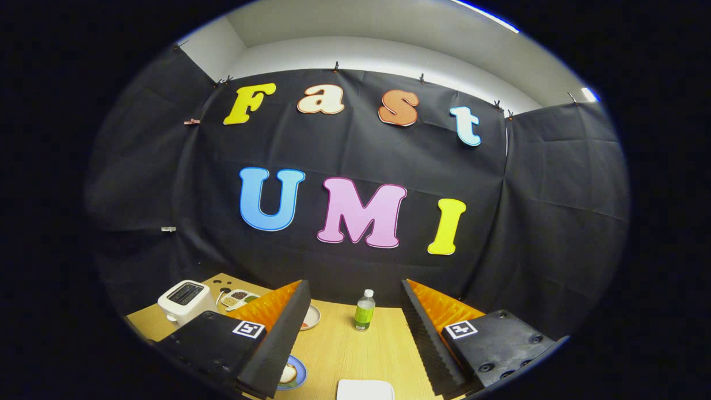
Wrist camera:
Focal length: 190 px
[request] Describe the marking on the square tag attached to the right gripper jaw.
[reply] It is a black-and-white blocky fiducial-style pattern with a white border.
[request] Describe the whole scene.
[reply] A fisheye view shows two black and orange gripper jaws reaching over a light wooden table that holds a bottle, dishes and a white device. Behind the table hangs a black cloth with large colourful letters spelling "Fast UMI". Part of a pale wall and ceiling shows above the cloth.
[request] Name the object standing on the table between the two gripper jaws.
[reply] A small bottle.
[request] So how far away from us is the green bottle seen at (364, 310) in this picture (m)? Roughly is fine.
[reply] Around 0.50 m.
